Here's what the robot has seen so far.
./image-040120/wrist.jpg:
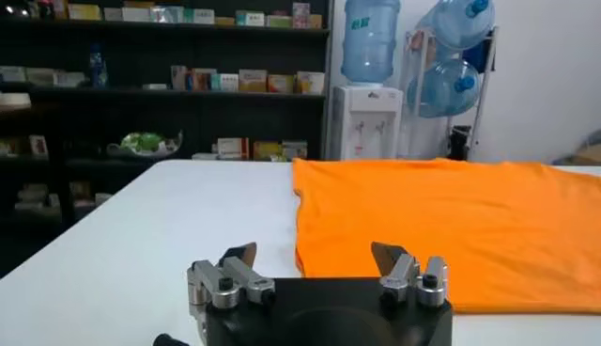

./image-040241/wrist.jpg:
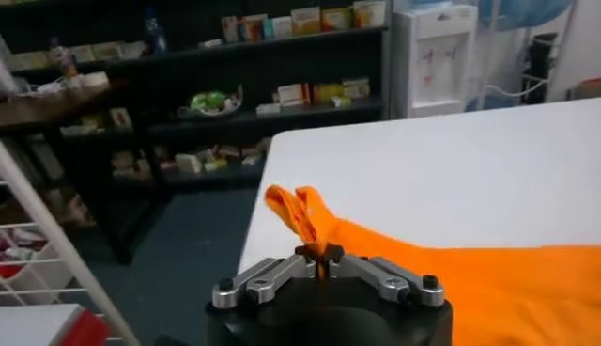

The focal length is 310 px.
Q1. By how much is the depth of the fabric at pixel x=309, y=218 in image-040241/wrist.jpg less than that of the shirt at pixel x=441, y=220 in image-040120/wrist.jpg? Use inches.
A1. 5.8

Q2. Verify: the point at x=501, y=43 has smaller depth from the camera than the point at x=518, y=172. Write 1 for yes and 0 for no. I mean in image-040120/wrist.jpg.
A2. 0

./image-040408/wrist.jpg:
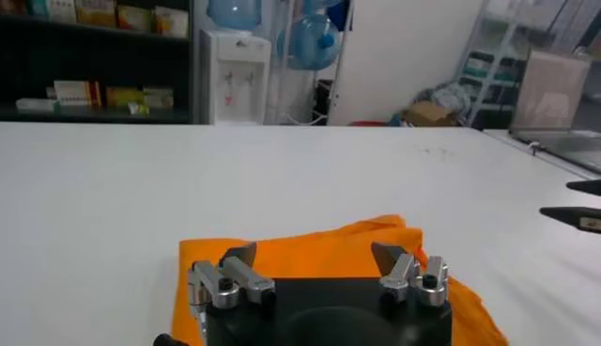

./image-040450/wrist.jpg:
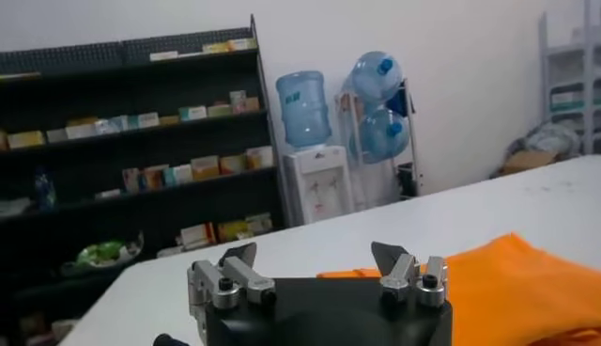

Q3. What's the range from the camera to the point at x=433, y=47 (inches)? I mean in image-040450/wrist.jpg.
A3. 83.3

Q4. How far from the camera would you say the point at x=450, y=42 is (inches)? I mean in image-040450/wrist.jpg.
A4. 84.1

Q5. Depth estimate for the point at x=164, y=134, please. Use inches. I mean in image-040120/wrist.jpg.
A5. 73.5

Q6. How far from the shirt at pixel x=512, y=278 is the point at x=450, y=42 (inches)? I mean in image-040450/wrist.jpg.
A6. 88.4

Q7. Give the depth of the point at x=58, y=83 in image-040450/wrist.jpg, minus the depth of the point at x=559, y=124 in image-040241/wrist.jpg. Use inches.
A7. 39.7

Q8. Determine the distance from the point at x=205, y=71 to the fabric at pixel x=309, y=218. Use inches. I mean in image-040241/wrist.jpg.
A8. 71.8

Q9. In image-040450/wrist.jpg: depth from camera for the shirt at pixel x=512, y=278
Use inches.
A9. 12.4

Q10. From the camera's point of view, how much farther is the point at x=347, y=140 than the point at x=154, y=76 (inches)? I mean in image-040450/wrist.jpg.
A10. 11.3

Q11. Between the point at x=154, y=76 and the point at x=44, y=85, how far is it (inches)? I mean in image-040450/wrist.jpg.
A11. 20.2

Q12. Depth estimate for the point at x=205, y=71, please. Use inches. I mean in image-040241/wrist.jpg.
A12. 72.8

